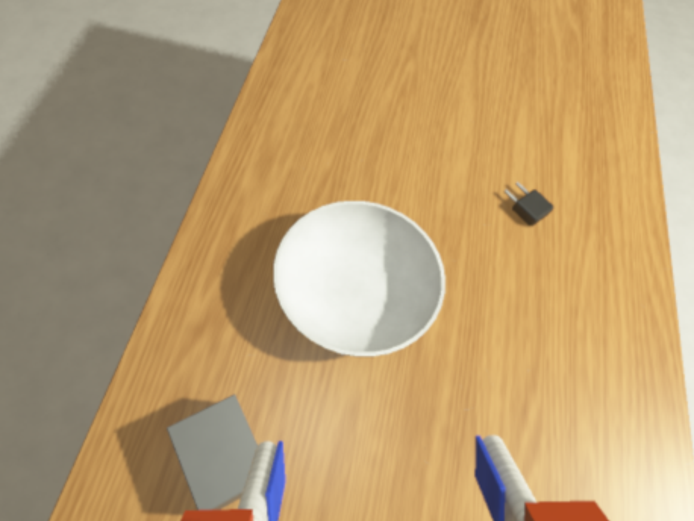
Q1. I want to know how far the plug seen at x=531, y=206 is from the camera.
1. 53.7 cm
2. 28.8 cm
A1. 1

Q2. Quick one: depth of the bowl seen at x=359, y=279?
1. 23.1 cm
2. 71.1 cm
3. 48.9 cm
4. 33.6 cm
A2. 3

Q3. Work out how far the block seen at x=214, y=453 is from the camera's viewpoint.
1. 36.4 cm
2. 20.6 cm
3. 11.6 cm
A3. 1

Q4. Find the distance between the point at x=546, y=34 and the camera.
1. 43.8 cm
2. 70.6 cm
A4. 2

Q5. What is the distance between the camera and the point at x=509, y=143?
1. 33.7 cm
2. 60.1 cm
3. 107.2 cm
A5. 2

